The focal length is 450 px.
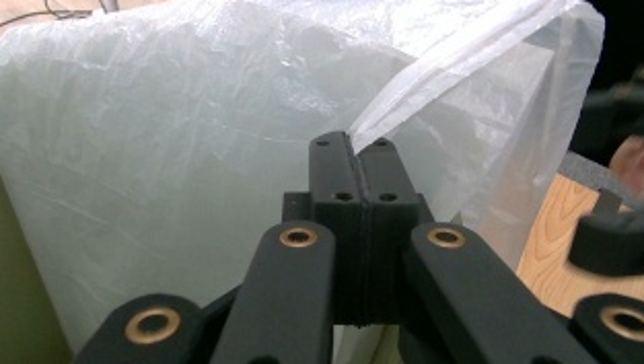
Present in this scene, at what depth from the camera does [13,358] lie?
225 millimetres

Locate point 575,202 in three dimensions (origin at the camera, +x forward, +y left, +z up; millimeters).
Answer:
(440, -250, -20)

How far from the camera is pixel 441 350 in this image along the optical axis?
0.07 metres

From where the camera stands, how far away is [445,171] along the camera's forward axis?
12.7 cm

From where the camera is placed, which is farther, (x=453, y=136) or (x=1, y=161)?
(x=1, y=161)

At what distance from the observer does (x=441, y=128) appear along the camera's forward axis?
123mm

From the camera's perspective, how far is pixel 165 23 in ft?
0.54

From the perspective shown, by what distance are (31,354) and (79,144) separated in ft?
0.45

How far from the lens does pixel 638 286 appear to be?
0.37 m

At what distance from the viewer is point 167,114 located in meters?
0.16

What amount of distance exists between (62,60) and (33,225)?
74mm

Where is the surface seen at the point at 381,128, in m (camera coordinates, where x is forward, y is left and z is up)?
(0.116, -0.015, 0.014)

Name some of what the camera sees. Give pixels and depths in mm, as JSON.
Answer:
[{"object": "white bag", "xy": [225, 122], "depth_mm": 155}]

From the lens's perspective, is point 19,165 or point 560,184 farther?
point 560,184

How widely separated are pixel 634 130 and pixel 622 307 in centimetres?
16.4

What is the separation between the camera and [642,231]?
0.14m

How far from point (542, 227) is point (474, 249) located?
38.3cm

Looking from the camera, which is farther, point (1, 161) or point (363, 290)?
point (1, 161)
